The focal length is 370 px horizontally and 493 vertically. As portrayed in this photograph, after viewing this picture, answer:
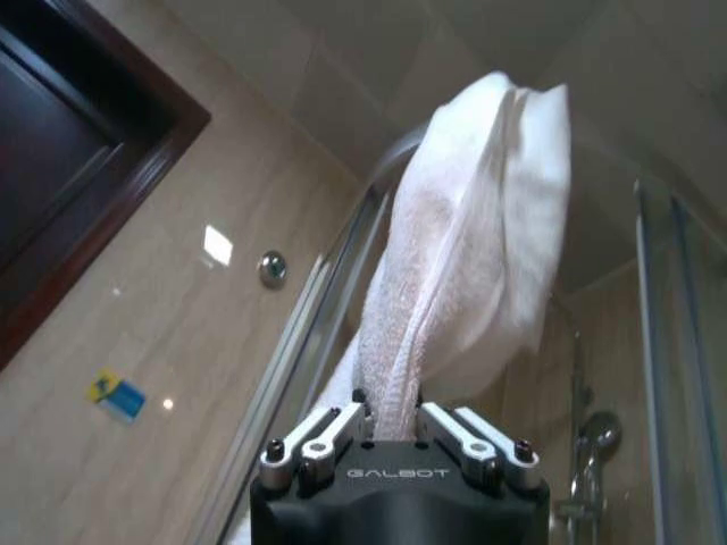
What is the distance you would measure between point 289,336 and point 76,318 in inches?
21.48

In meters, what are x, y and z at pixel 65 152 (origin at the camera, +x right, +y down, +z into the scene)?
(-0.937, -0.292, 1.135)

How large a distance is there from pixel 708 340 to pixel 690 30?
2.050 feet

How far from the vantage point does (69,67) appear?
120.8 cm

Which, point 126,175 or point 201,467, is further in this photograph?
point 126,175

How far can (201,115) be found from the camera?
126.5 cm

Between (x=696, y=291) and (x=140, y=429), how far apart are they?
117.8 cm

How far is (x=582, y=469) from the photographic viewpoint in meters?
1.049

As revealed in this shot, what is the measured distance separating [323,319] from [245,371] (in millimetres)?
417

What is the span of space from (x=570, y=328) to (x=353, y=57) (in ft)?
3.479

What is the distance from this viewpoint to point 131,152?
1.230 metres

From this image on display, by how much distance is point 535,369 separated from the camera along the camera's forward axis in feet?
4.615

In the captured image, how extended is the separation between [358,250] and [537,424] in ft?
2.848

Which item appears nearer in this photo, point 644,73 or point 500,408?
point 644,73

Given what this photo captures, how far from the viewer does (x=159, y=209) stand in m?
1.117

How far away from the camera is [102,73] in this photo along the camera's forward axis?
1.208m

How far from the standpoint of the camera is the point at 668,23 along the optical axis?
0.849m

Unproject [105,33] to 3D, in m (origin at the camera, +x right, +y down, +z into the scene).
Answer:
(-0.849, -0.596, 1.186)

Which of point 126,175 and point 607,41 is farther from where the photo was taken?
point 126,175

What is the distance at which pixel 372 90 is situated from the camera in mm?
1258

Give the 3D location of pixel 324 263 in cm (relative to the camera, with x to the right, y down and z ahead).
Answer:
(-14.4, -3.6, 125.9)
